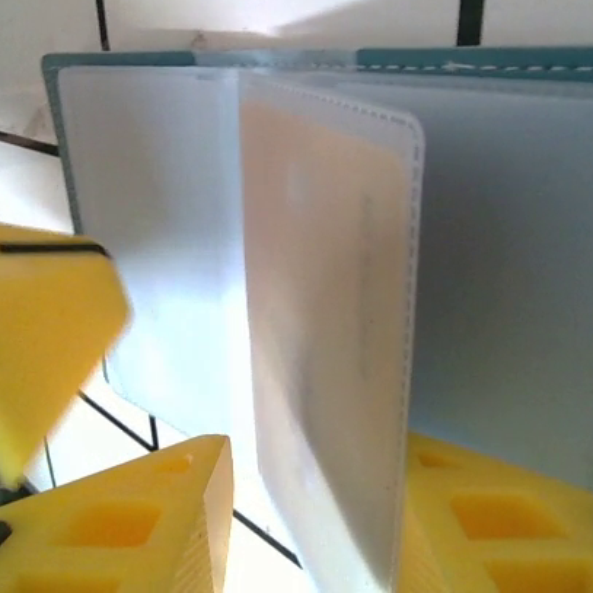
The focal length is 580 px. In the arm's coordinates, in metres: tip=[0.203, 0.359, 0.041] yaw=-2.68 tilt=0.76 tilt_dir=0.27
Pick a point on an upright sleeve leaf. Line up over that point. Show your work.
Upright sleeve leaf: at (401, 258)
Going straight down, the gripper lands at: (319, 450)
Gap right in the picture: about 0.017 m
Gap up in the picture: about 0.039 m
Picture right, in the arm's axes = (cos(yaw), sin(yaw)) = (cos(-2.68), sin(-2.68)) = (-0.895, -0.445)
Picture up, in the arm's axes = (-sin(yaw), cos(yaw)) = (0.445, -0.895)
Move = gap right * picture right + gap up * picture up = 0.017 * (-0.895, -0.445) + 0.039 * (0.445, -0.895) = (0.002, -0.042) m
Target = tip + move = (0.203, 0.359) + (0.002, -0.042) = (0.205, 0.317) m
Distance to move = sqrt(0.002^2 + (-0.042)^2) = 0.042 m
Lined up before the move (within 0.02 m)? 0.042 >= 0.02, so no
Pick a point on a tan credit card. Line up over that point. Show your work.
Tan credit card: at (306, 273)
Going straight down, the gripper lands at: (319, 450)
Gap right in the picture: about -0.006 m
Gap up in the picture: about 0.030 m
Picture right, in the arm's axes = (cos(yaw), sin(yaw)) = (cos(-2.68), sin(-2.68)) = (-0.895, -0.445)
Picture up, in the arm's axes = (-sin(yaw), cos(yaw)) = (0.445, -0.895)
Move = gap right * picture right + gap up * picture up = -0.006 * (-0.895, -0.445) + 0.030 * (0.445, -0.895) = (0.019, -0.024) m
Target = tip + move = (0.203, 0.359) + (0.019, -0.024) = (0.222, 0.335) m
Distance to move = sqrt(0.019^2 + (-0.024)^2) = 0.031 m
Lined up before the move (within 0.02 m)? 0.031 >= 0.02, so no
